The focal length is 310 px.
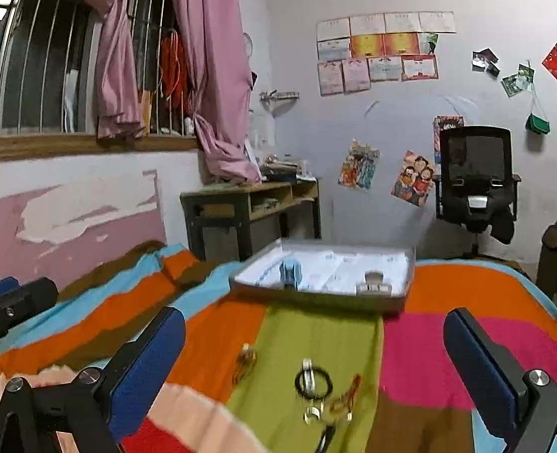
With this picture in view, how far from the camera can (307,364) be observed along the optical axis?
0.438 metres

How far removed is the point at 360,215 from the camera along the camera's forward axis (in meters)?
2.387

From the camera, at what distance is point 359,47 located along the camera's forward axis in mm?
2113

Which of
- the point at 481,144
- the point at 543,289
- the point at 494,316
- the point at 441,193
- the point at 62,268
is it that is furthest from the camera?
the point at 441,193

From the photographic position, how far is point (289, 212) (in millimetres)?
2623

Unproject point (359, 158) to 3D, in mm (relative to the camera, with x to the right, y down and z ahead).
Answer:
(623, -533, 2305)

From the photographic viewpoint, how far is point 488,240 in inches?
77.40

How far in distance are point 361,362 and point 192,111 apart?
1636mm

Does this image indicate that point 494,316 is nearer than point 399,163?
Yes

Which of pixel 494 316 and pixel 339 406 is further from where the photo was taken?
pixel 494 316

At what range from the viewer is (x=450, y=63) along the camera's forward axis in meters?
1.837

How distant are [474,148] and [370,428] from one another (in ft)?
5.442

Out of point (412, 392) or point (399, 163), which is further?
point (399, 163)

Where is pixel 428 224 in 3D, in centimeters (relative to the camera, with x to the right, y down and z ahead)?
(114.2, -1.3, 216.5)

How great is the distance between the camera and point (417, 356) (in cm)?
40.2

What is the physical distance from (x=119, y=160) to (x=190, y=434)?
1.162m

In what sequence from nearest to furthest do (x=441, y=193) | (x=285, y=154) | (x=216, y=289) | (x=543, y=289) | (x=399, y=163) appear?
(x=216, y=289) < (x=543, y=289) < (x=441, y=193) < (x=399, y=163) < (x=285, y=154)

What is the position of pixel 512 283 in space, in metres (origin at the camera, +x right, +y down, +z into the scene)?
(0.474, 0.121, 0.493)

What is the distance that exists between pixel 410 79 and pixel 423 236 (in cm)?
122.3

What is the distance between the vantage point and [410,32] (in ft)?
6.281

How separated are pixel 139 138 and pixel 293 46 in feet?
5.667

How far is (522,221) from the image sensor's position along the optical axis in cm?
182.5

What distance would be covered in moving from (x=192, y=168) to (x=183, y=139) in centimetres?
16.8
